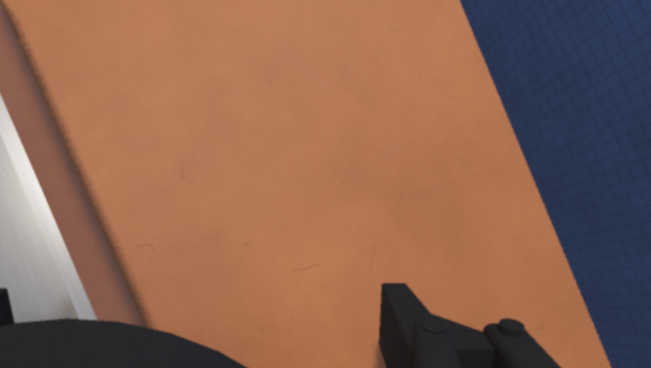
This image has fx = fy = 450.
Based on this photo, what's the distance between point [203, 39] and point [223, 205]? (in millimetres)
about 65 mm
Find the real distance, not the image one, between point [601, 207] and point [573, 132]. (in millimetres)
about 99 mm
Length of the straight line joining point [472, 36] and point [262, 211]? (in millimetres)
about 119 mm
